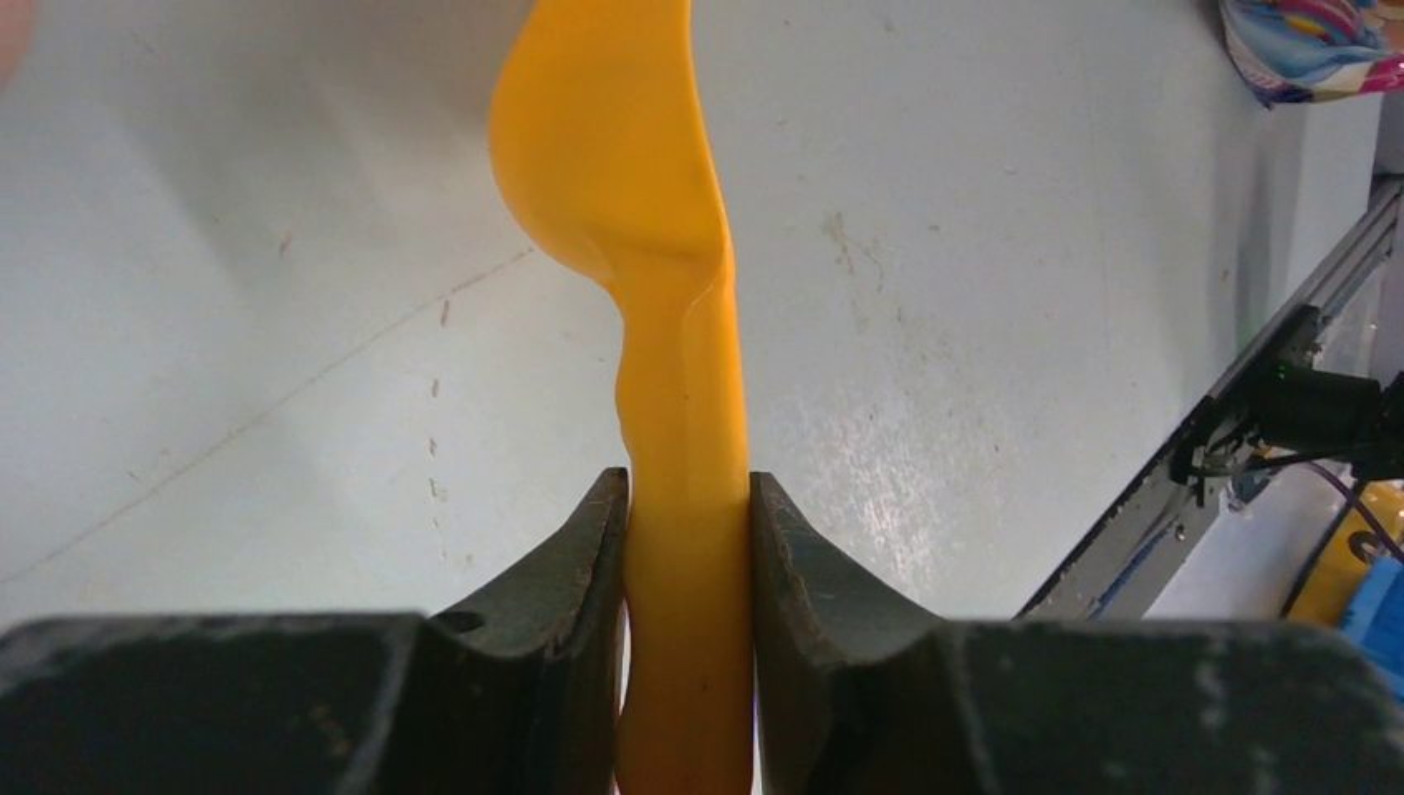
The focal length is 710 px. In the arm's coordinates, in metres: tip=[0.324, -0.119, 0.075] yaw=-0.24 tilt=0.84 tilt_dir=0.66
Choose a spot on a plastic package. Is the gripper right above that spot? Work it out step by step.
Plastic package: at (1313, 48)
Going straight down, the gripper lands at: (560, 411)
Offset right in the image ≈ 0.329 m
Offset up in the image ≈ 0.125 m
Image right, in the arm's axes = (cos(yaw), sin(yaw)) = (cos(-0.24), sin(-0.24)) = (0.971, -0.238)
Image up, in the arm's axes = (-sin(yaw), cos(yaw)) = (0.238, 0.971)
Move = offset right × image right + offset up × image up = 0.329 × (0.971, -0.238) + 0.125 × (0.238, 0.971) = (0.349, 0.043) m
New position = tip + move = (0.324, -0.119) + (0.349, 0.043) = (0.673, -0.076) m
Distance to move = √(0.349² + 0.043²) = 0.352 m
Lined up (within 0.02 m)? 0.352 ≥ 0.02, so no
